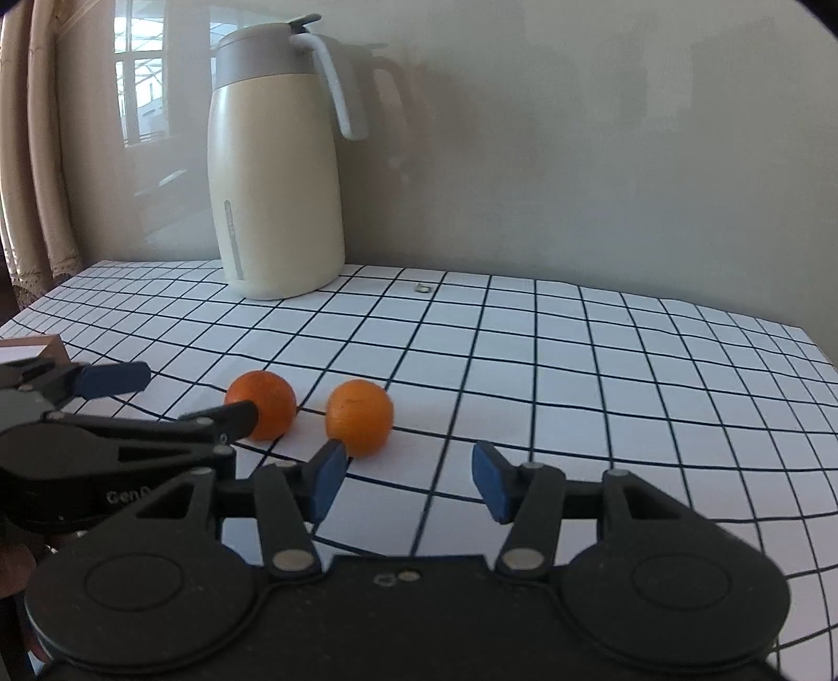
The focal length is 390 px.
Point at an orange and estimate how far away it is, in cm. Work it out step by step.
Position in the image: (268, 391)
Edge pixels: (242, 374), (285, 432)
Span in the image = √((285 - 242)² + (432 - 374)²) = 72 px
Physical span ≈ 4.0 cm
Depth = focal length × physical span / span in the image = 390 × 4.0 / 72 = 21.7 cm
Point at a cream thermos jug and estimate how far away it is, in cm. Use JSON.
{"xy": [275, 192], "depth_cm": 31.0}
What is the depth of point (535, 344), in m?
0.289
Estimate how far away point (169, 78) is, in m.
0.369
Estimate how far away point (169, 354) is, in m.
0.293
